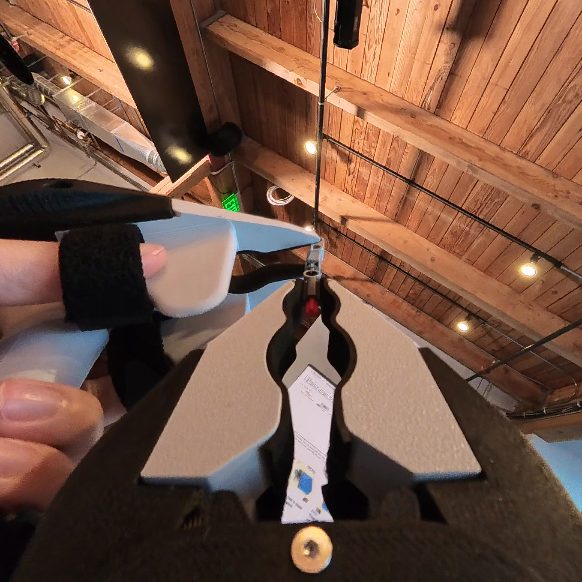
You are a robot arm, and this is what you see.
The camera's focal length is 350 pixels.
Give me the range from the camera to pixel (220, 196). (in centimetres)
Around 454.9 centimetres
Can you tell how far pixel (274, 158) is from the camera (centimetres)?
Around 405.4 centimetres
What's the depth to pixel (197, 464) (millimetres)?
Around 66 millimetres
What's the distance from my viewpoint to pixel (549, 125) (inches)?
Around 82.2 inches
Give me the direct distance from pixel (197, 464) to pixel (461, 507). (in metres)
Around 0.048 metres
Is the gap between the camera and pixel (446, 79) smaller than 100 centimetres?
No
